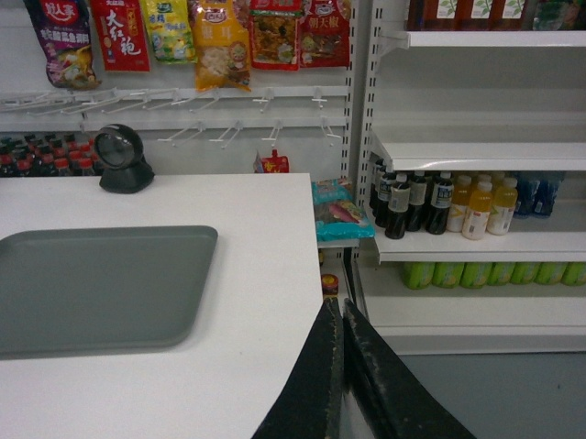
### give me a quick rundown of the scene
It looks like a small shop setup with a white counter on the left and white shelving on the right. Snack packets hang from hooks at the back, and bottles and cans are lined up on the shelves. Dark gripper fingers poke in from the bottom of the frame.

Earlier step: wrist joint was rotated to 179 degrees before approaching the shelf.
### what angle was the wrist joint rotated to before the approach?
The wrist joint was rotated to 179 degrees.

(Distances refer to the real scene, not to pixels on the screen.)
### What is the Euclidean distance between the point at [322, 375] and the point at [434, 183]?
Approximately 113.1 cm.

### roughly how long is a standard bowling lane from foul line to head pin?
It's 60 feet, or about 18.3 metres.

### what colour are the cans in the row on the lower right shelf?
bright green

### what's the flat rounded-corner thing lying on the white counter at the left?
It looks like a flat mat or board lying on the counter.

